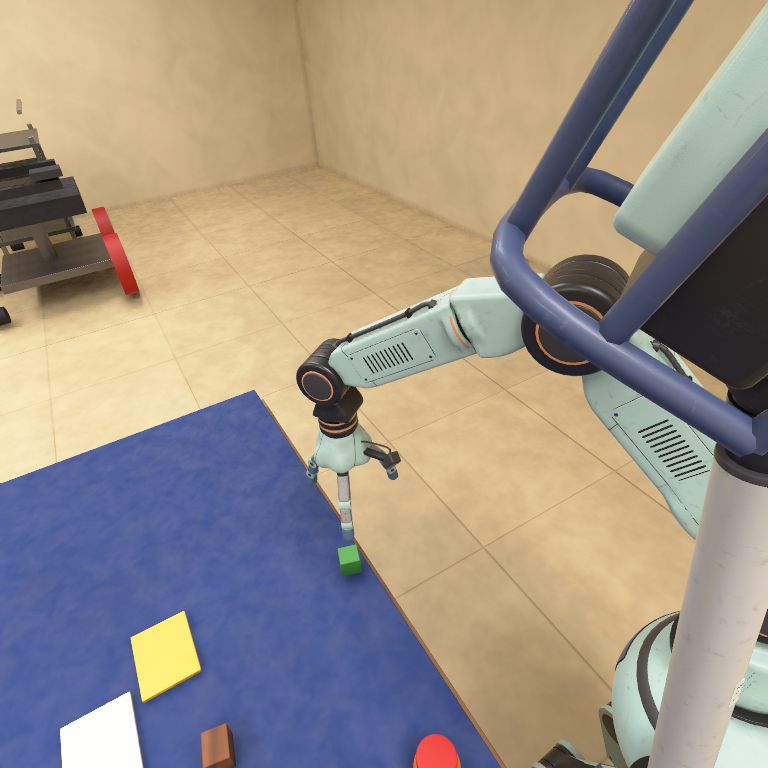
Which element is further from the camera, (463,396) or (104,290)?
(104,290)

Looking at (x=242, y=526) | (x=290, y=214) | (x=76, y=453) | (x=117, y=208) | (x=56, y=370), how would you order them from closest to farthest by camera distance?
(x=242, y=526) → (x=76, y=453) → (x=56, y=370) → (x=290, y=214) → (x=117, y=208)

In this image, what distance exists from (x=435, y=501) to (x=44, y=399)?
2.312 m

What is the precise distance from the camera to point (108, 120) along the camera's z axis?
542.3 centimetres

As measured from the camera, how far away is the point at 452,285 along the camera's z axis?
3.732 meters

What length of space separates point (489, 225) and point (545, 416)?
2.231 metres

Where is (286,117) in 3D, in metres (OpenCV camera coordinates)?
(-1.164, -3.181, 6.275)

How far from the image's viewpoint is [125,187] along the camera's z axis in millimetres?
5792

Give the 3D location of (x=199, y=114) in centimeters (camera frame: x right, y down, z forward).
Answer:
(-203.8, -297.7, 580.7)

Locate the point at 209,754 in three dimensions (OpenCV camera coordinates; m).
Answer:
(-0.259, 0.551, 0.782)

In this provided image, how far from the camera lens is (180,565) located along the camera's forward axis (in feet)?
3.614

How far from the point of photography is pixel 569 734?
1.461 meters

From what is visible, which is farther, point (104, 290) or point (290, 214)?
point (290, 214)

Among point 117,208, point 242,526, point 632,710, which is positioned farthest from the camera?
point 117,208

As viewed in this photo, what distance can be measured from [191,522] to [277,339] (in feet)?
7.260

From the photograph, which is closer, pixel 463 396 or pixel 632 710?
pixel 632 710

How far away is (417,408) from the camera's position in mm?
2657

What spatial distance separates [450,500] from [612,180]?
189.9 centimetres

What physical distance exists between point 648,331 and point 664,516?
2.039 meters

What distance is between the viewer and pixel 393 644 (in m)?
0.934

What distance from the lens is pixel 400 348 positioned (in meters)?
0.633

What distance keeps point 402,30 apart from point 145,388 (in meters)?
3.566

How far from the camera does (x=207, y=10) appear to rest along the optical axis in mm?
5390
